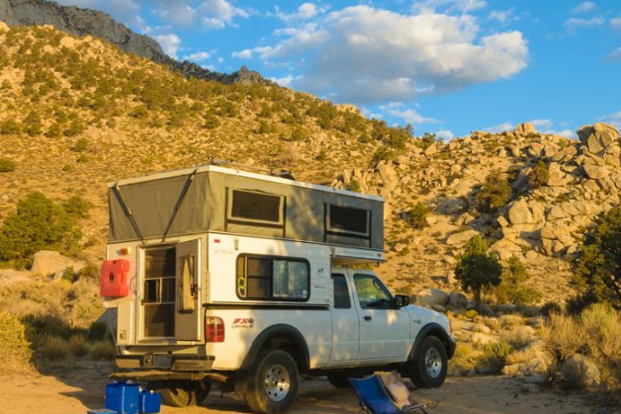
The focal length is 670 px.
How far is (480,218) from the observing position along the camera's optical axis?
43.8 metres

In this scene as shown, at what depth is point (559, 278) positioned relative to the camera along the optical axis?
35.2 m

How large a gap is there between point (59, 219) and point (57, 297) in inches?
500

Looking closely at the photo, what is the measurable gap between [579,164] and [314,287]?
40.9m

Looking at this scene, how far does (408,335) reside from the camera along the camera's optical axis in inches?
461

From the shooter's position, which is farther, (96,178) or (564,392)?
(96,178)

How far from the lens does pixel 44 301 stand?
2265cm

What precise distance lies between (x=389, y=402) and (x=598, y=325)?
7.22 metres

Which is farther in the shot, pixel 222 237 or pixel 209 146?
pixel 209 146

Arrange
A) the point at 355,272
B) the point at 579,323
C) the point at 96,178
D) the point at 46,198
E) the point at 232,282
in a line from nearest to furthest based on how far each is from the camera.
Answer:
the point at 232,282 < the point at 355,272 < the point at 579,323 < the point at 46,198 < the point at 96,178

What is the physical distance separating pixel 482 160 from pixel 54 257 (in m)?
33.0

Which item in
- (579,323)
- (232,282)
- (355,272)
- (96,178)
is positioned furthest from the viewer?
(96,178)

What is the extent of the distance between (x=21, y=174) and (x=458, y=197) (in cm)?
2966

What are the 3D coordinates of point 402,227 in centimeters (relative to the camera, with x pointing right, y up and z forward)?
(607, -136, 4365)

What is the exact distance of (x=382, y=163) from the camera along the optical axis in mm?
49629

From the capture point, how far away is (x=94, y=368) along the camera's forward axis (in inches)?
587

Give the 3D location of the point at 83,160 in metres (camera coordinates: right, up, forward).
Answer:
(-16.06, 3.28, 48.65)

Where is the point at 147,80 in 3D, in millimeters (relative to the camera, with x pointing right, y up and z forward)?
(-14997, 11692, 63295)

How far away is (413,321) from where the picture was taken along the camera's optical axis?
1187 centimetres

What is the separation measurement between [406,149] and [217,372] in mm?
49573

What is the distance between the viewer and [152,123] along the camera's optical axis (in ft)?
182

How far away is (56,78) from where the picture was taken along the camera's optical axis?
6013 cm

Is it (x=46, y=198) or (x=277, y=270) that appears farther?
(x=46, y=198)
